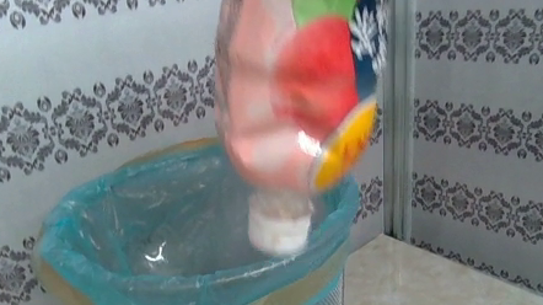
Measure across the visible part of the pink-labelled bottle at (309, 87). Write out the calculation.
True span ≈ 6.4 cm
Opposite edges: (216, 79), (375, 94)
Span in pixels = √((375 - 216)² + (94 - 79)²) = 160 px
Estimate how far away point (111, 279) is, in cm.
32.9
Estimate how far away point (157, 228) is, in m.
0.524
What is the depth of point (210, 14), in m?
0.572
